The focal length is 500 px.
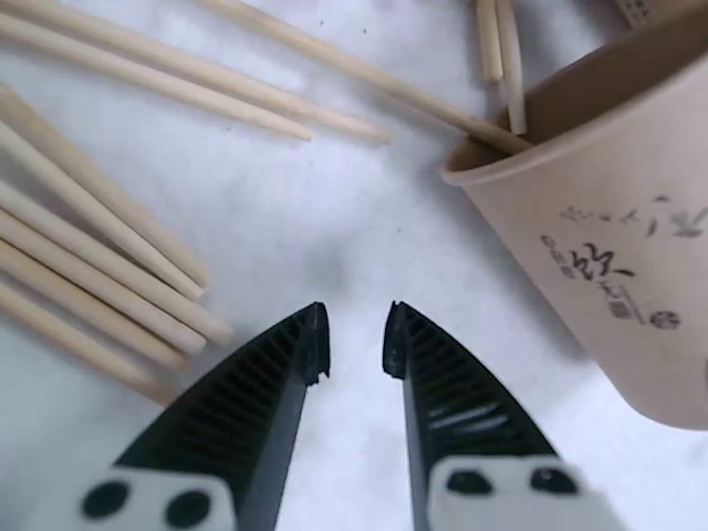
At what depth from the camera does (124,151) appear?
141 millimetres

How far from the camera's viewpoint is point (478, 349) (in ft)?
0.554

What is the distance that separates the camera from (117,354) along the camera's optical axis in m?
0.138

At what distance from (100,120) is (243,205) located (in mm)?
45

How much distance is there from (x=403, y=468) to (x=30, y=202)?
0.430 ft

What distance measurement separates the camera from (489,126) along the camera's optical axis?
164mm

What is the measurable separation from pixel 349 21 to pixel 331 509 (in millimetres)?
151

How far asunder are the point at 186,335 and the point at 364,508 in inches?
2.96

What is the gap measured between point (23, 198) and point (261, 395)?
8.4cm

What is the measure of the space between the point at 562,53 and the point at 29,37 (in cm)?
17.0

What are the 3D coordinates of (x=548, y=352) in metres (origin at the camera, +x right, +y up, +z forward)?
(0.064, -0.030, 0.174)

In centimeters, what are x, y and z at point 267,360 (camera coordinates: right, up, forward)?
(-2.2, -2.1, 11.0)

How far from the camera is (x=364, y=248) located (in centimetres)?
16.0

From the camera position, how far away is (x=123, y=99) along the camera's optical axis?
0.141 metres

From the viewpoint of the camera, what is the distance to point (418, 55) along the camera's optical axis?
168 mm

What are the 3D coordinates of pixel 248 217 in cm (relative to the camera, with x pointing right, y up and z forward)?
(-3.5, 1.4, 14.8)

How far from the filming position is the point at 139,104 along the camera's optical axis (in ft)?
0.466

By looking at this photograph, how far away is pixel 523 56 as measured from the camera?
0.179 meters
